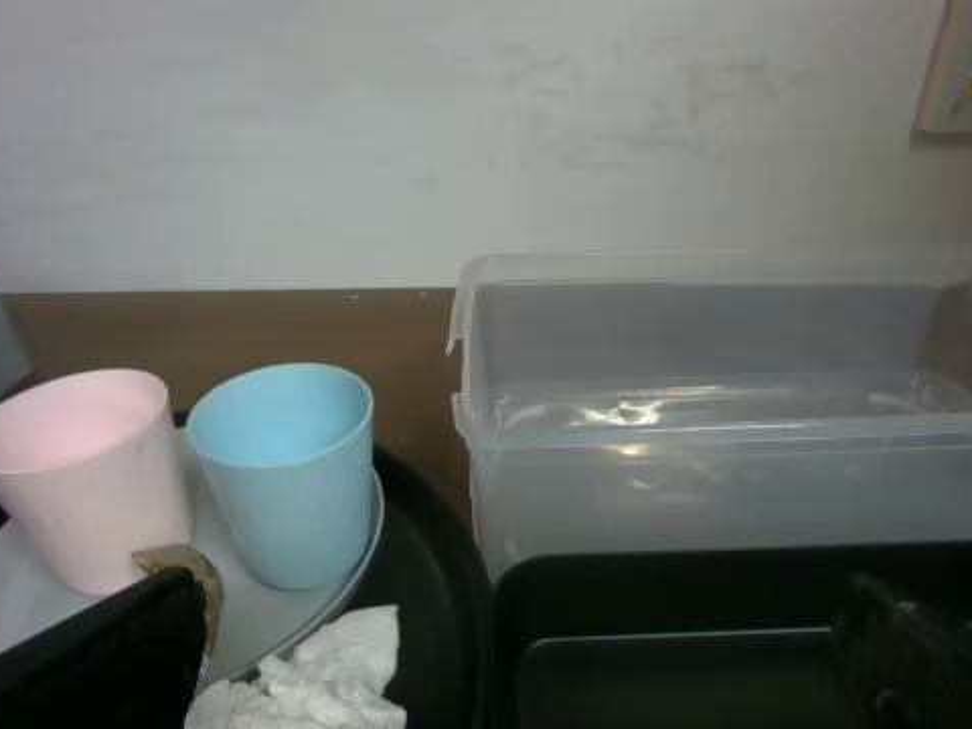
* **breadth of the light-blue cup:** 7 cm
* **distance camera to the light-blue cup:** 32 cm
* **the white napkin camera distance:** 23 cm
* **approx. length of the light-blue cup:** 10 cm
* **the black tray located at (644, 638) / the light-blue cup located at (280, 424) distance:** 20 cm
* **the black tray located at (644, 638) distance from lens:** 29 cm
